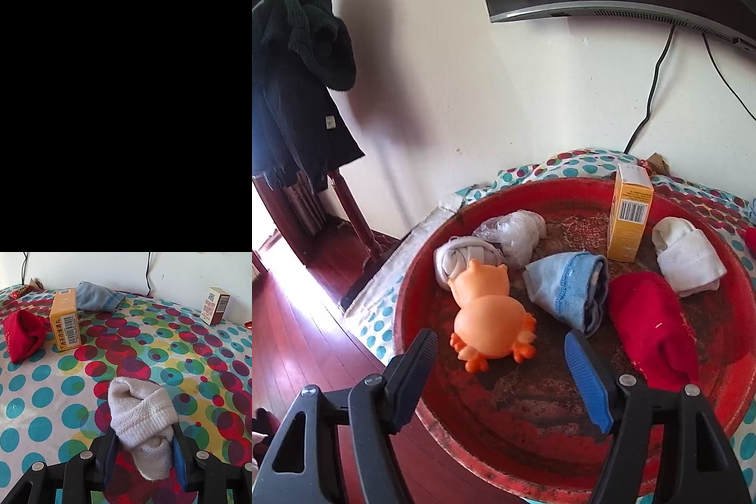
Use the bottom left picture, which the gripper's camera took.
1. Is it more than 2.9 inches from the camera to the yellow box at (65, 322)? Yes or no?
yes
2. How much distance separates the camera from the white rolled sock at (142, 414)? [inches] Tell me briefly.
Close to 3.7 inches.
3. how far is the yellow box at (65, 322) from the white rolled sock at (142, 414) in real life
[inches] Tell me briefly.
Around 5.2 inches, point to point.
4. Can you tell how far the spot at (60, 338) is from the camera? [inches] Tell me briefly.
7.0 inches, roughly.
